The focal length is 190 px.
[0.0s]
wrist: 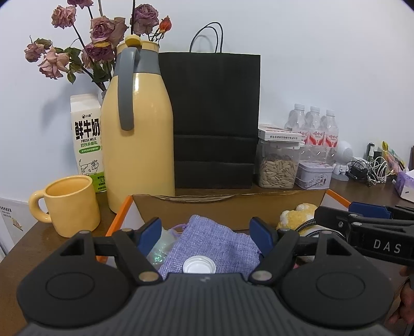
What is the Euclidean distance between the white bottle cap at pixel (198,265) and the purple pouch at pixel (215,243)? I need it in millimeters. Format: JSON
{"result_mm": 40}
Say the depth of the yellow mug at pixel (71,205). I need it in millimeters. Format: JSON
{"result_mm": 238}
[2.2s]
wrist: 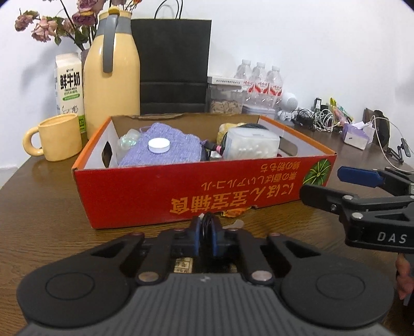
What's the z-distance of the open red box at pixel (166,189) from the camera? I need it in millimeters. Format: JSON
{"result_mm": 173}
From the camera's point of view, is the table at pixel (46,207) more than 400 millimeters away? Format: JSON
{"result": false}
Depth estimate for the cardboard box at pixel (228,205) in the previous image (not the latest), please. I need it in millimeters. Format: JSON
{"result_mm": 266}
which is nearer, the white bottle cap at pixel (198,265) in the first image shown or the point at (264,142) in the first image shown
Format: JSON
{"result": "white bottle cap at pixel (198,265) in the first image shown"}
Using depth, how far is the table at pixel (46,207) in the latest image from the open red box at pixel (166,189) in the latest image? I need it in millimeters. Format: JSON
{"result_mm": 181}
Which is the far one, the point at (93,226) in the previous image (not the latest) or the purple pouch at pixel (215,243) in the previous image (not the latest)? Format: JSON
{"result": "point at (93,226) in the previous image (not the latest)"}
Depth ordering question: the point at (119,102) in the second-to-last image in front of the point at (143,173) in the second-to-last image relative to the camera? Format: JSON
{"result": true}
